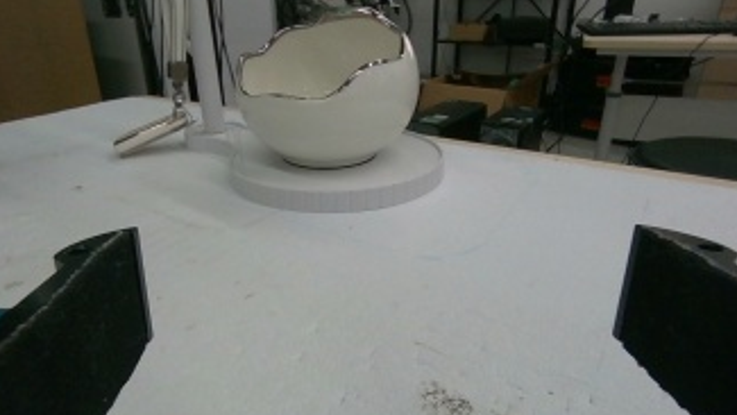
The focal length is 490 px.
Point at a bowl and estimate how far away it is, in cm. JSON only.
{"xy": [302, 121], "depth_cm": 32.2}
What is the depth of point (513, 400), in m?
0.174
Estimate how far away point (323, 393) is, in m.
0.180
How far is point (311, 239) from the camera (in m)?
0.292
